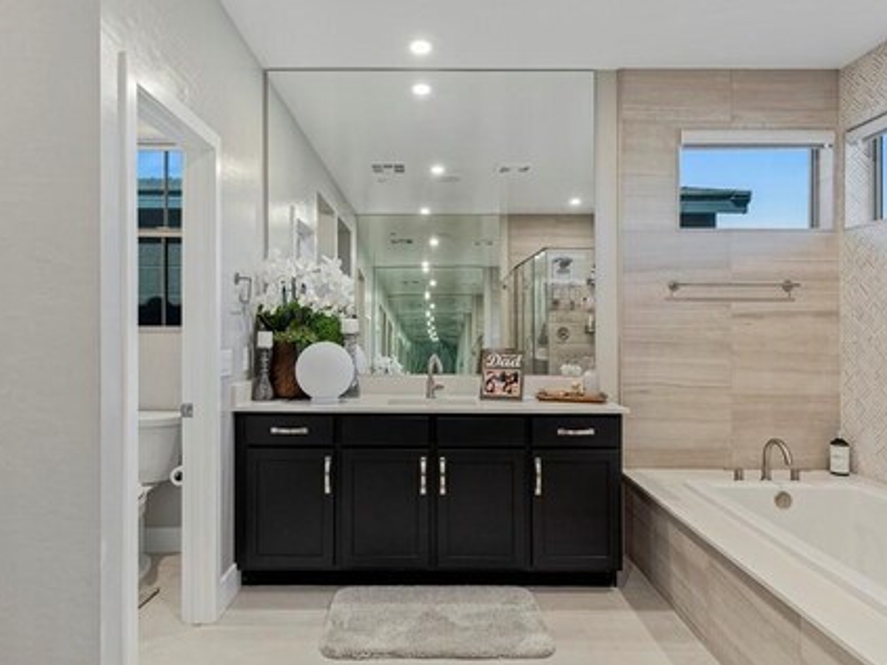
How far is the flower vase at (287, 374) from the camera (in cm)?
359.8
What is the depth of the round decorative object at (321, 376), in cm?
348.4
